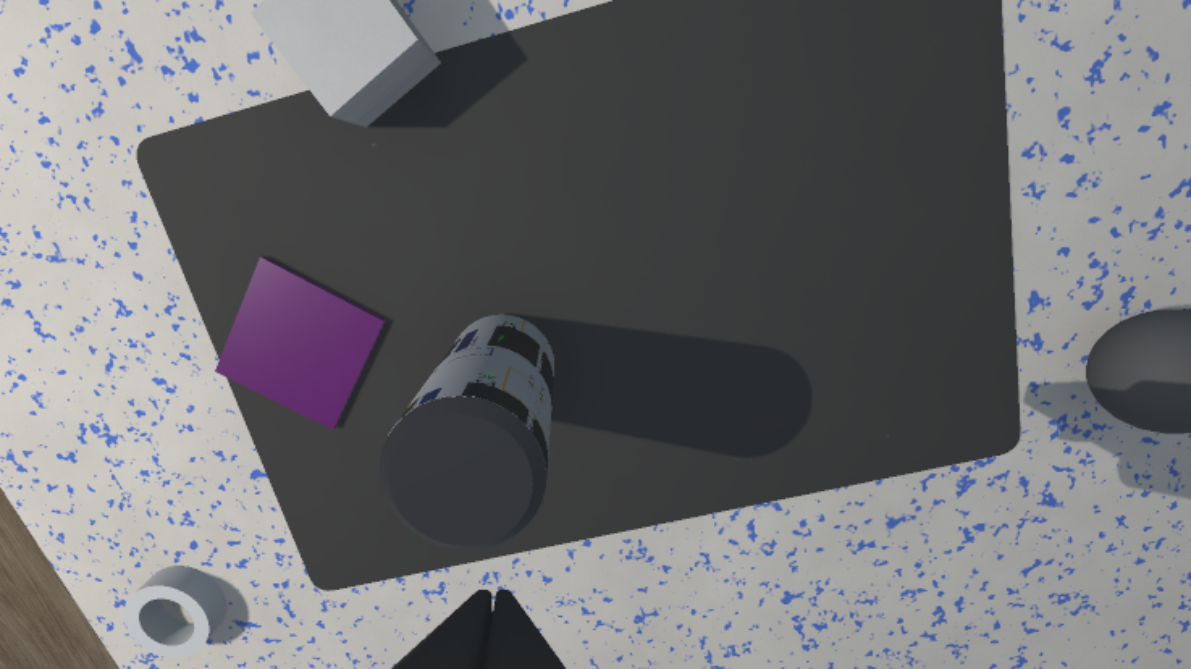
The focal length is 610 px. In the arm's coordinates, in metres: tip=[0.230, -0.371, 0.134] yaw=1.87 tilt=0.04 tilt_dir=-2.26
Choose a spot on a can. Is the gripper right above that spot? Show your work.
Can: at (475, 438)
Spot straight below the gripper: (542, 327)
Error right in the picture ≈ -0.015 m
Error up in the picture ≈ -0.005 m
Picture right, in the arm's axes = (cos(yaw), sin(yaw)) = (cos(1.87), sin(1.87)) = (-0.295, 0.956)
Picture up, in the arm's axes = (-sin(yaw), cos(yaw)) = (-0.956, -0.295)
Move = error right × picture right + error up × picture up = -0.015 × (-0.295, 0.956) + (-0.005) × (-0.956, -0.295) = (0.009, -0.013) m
Goal = tip + move = (0.230, -0.371) + (0.009, -0.013) = (0.239, -0.384) m
Length of the move = √(0.009² + (-0.013)²) = 0.016 m
Lined up (within 0.02 m)? 0.016 < 0.02, so yes
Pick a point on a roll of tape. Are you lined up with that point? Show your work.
Roll of tape: at (167, 627)
Spot straight below the gripper: (542, 327)
Error right in the picture ≈ -0.226 m
Error up in the picture ≈ -0.182 m
Picture right, in the arm's axes = (cos(yaw), sin(yaw)) = (cos(1.87), sin(1.87)) = (-0.295, 0.956)
Picture up, in the arm's axes = (-sin(yaw), cos(yaw)) = (-0.956, -0.295)
Move = error right × picture right + error up × picture up = -0.226 × (-0.295, 0.956) + (-0.182) × (-0.956, -0.295) = (0.241, -0.162) m
Goal = tip + move = (0.230, -0.371) + (0.241, -0.162) = (0.471, -0.533) m
Length of the move = √(0.241² + (-0.162)²) = 0.290 m
Lined up (within 0.02 m)? 0.290 ≥ 0.02, so no
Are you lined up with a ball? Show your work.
Ball: at (1164, 370)
Spot straight below the gripper: (542, 327)
Error right in the picture ≈ 0.266 m
Error up in the picture ≈ -0.010 m
Picture right, in the arm's axes = (cos(yaw), sin(yaw)) = (cos(1.87), sin(1.87)) = (-0.295, 0.956)
Picture up, in the arm's axes = (-sin(yaw), cos(yaw)) = (-0.956, -0.295)
Move = error right × picture right + error up × picture up = 0.266 × (-0.295, 0.956) + (-0.010) × (-0.956, -0.295) = (-0.069, 0.257) m
Goal = tip + move = (0.230, -0.371) + (-0.069, 0.257) = (0.161, -0.114) m
Length of the move = √((-0.069)² + 0.257²) = 0.266 m
Lined up (within 0.02 m)? 0.266 ≥ 0.02, so no
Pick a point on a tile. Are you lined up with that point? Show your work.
Tile: at (299, 343)
Spot straight below the gripper: (542, 327)
Error right in the picture ≈ -0.125 m
Error up in the picture ≈ -0.008 m
Picture right, in the arm's axes = (cos(yaw), sin(yaw)) = (cos(1.87), sin(1.87)) = (-0.295, 0.956)
Picture up, in the arm's axes = (-sin(yaw), cos(yaw)) = (-0.956, -0.295)
Move = error right × picture right + error up × picture up = -0.125 × (-0.295, 0.956) + (-0.008) × (-0.956, -0.295) = (0.045, -0.117) m
Goal = tip + move = (0.230, -0.371) + (0.045, -0.117) = (0.275, -0.488) m
Length of the move = √(0.045² + (-0.117)²) = 0.125 m
Lined up (within 0.02 m)? 0.125 ≥ 0.02, so no
